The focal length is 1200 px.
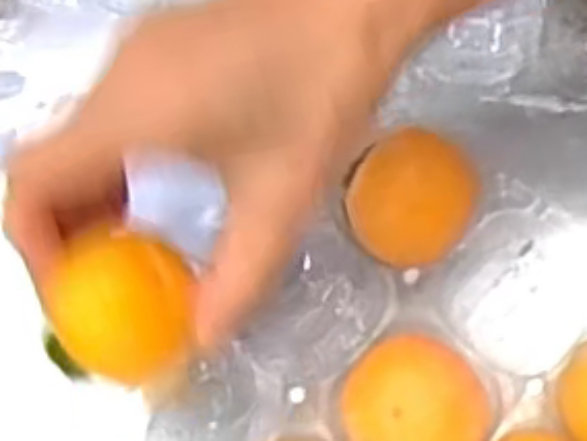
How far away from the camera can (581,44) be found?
463mm

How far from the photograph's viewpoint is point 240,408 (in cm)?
42.3

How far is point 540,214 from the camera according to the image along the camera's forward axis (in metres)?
0.45

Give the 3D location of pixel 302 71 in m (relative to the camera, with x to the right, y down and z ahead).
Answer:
(0.003, -0.042, 0.335)

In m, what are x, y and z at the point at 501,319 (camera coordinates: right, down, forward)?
(0.076, 0.036, 0.438)

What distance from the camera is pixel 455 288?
17.39 inches

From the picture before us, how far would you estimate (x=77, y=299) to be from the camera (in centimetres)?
34.6

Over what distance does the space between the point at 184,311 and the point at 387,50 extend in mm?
96

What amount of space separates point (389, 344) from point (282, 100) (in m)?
0.10

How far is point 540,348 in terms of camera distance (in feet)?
1.42

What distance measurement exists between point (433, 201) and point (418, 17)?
0.08 m

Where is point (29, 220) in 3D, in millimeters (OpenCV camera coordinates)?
(-74, 0, 340)

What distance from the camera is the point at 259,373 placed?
1.390 ft

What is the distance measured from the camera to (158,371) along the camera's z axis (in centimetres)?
35.3

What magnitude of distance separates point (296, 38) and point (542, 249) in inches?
6.15

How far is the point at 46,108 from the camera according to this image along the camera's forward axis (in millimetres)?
484
